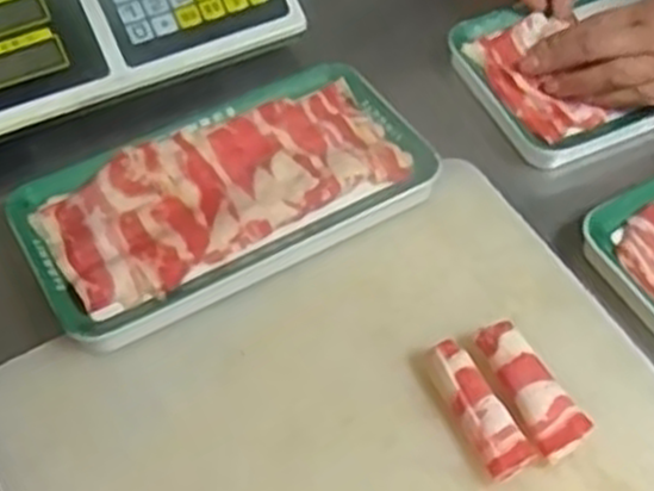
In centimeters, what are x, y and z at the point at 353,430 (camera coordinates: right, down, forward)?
(1.4, 9.9, 49.3)

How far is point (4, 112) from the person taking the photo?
23.82 inches

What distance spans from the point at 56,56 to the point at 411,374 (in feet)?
1.06

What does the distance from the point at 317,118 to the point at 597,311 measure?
0.22 metres

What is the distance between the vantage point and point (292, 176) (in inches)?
22.22

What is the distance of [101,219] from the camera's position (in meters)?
0.56

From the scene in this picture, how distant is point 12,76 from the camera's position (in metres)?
0.61

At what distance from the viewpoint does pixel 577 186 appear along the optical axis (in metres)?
0.66

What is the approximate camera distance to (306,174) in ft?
1.85

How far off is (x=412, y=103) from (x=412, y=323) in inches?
8.41

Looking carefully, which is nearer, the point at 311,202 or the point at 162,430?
the point at 162,430

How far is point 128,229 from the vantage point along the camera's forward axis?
0.56 meters

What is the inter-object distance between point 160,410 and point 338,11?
0.46 metres

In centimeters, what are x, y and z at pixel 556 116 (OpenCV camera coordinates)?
(15.9, -8.9, 63.6)

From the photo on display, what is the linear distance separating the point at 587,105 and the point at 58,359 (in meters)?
0.39

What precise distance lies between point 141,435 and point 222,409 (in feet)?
0.14

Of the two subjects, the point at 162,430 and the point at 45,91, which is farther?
the point at 45,91

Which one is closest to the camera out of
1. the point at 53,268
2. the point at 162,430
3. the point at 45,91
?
the point at 162,430

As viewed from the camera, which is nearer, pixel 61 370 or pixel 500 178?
pixel 61 370

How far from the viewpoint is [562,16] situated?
69.8 centimetres

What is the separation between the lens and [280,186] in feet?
1.84

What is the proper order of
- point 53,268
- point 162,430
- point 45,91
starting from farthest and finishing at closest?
point 45,91 → point 53,268 → point 162,430

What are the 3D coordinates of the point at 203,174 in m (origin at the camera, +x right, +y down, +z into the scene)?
(-0.077, -0.044, 0.579)
